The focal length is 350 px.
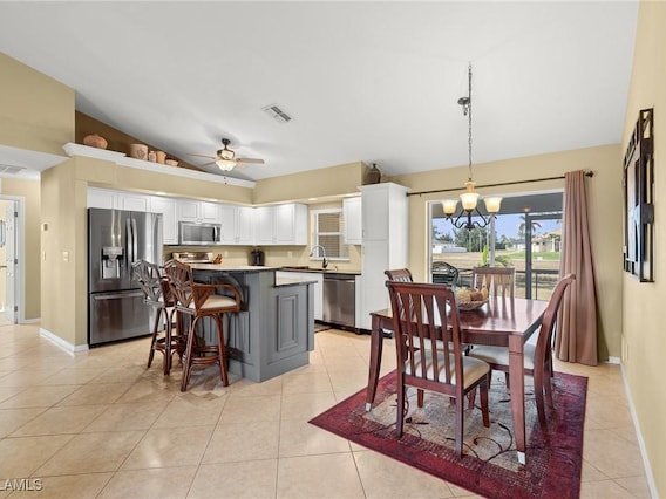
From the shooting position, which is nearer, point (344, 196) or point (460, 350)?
point (460, 350)

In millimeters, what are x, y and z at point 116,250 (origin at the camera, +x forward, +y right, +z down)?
(4633, -2863, 8)

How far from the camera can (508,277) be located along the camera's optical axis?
3.57 meters

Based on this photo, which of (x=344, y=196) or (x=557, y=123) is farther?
(x=344, y=196)

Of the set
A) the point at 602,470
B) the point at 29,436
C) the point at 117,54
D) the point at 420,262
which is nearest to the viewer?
the point at 602,470

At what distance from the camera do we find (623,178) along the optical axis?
10.8ft

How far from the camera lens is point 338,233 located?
239 inches

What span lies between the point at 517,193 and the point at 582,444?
9.75 feet

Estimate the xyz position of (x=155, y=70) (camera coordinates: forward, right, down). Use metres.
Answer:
(3.76, -1.91, -1.92)

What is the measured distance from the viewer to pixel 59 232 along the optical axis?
459 cm

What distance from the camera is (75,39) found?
3451mm

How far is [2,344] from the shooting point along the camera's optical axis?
14.9 feet

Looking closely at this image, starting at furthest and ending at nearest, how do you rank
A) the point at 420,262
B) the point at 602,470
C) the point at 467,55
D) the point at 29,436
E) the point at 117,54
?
the point at 420,262, the point at 117,54, the point at 467,55, the point at 29,436, the point at 602,470

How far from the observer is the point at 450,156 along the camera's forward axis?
4585 mm

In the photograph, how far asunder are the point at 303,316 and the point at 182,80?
115 inches

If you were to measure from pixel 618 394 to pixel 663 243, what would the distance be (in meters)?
2.10

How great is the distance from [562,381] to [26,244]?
7799 mm

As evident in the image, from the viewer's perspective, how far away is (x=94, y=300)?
4.42 meters

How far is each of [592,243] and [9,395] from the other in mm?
5864

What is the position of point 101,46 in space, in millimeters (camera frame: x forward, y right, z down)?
(3508, -2320, -2040)

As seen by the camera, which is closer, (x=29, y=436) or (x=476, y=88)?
(x=29, y=436)

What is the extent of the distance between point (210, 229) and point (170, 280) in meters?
3.04

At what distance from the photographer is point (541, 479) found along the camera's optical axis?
1878mm
